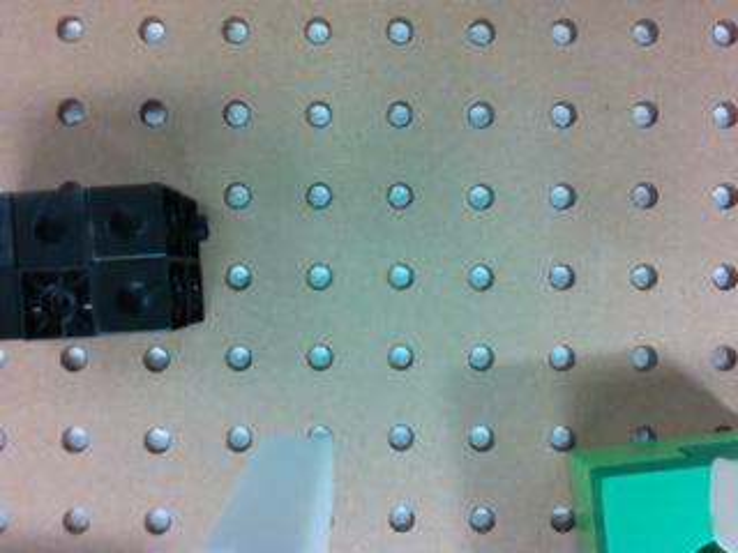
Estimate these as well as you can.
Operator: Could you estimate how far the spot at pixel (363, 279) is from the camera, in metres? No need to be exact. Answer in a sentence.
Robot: Relative to the camera, the spot at pixel (363, 279) sits at a depth of 0.22 m.
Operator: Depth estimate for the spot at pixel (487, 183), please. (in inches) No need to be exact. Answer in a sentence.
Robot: Measured from the camera, the spot at pixel (487, 183) is 9 in away.
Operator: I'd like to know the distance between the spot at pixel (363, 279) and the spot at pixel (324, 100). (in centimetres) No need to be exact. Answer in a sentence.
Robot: The direct distance between the spot at pixel (363, 279) and the spot at pixel (324, 100) works out to 6 cm.
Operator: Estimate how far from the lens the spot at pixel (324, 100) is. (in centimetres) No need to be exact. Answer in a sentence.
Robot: Seen from the camera, the spot at pixel (324, 100) lies at a depth of 22 cm.
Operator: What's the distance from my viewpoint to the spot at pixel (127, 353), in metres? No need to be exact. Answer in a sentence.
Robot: The spot at pixel (127, 353) lies at roughly 0.22 m from the camera.
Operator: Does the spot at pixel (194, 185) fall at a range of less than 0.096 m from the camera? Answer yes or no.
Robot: No
